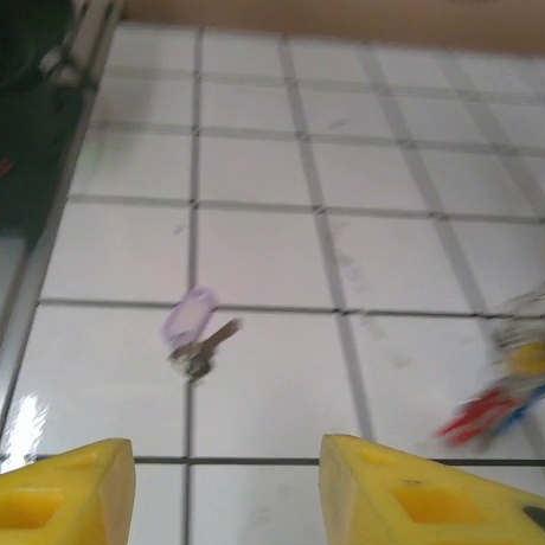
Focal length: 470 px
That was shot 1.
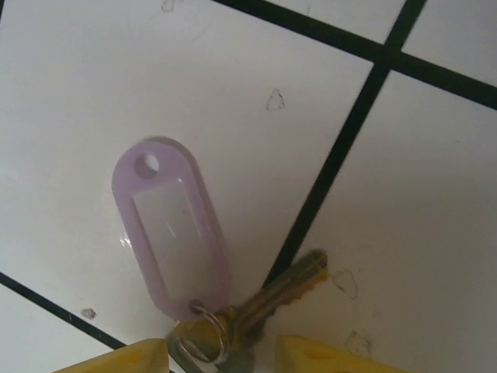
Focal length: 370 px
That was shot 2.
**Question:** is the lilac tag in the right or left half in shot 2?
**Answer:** left

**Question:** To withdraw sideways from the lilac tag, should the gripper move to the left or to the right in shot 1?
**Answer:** right

